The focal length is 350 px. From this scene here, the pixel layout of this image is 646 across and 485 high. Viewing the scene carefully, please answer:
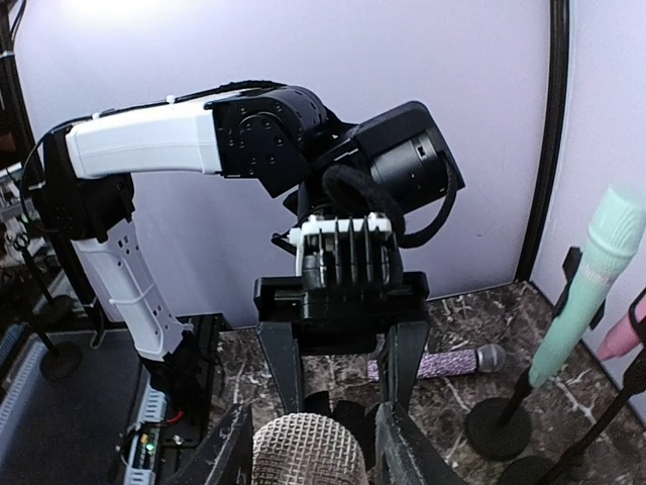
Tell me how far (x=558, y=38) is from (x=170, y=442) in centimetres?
98.2

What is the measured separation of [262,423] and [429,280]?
46.6 cm

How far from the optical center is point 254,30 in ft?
1.48

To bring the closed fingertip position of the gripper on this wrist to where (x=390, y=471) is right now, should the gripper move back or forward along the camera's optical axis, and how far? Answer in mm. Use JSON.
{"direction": "back", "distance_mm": 18}

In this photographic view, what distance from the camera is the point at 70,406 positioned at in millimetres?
492

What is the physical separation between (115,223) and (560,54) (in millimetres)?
784

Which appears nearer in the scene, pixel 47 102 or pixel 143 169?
pixel 143 169

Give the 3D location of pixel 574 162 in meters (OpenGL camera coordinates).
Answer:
(0.517, 0.161, -0.537)

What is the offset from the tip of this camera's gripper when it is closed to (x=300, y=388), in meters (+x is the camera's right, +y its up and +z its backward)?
(-0.007, -0.023, -0.075)

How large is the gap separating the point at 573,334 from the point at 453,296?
54.5 centimetres

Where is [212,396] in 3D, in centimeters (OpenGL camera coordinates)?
(-17.3, -26.1, -53.5)

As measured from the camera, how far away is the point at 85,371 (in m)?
0.57

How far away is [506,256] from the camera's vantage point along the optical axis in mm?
731

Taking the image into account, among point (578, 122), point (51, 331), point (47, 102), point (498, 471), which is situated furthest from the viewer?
point (51, 331)

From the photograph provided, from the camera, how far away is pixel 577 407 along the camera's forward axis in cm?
41.4

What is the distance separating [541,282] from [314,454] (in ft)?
2.66

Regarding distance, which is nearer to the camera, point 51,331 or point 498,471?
point 498,471

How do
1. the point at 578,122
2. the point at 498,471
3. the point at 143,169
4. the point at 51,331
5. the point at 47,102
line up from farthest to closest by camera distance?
the point at 51,331, the point at 578,122, the point at 47,102, the point at 498,471, the point at 143,169

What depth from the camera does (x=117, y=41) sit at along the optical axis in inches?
16.65

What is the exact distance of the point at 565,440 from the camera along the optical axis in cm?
37.5

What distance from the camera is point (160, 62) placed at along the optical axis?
0.45 meters

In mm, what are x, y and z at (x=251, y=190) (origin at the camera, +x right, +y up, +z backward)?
(-107, 92, -589)

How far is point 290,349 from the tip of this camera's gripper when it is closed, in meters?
0.08

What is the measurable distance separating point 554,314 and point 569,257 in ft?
0.20

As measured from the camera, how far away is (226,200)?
593 mm

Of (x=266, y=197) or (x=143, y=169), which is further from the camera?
(x=266, y=197)

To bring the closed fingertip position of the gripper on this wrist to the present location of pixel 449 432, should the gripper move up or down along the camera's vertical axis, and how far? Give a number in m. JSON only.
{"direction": "down", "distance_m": 0.231}
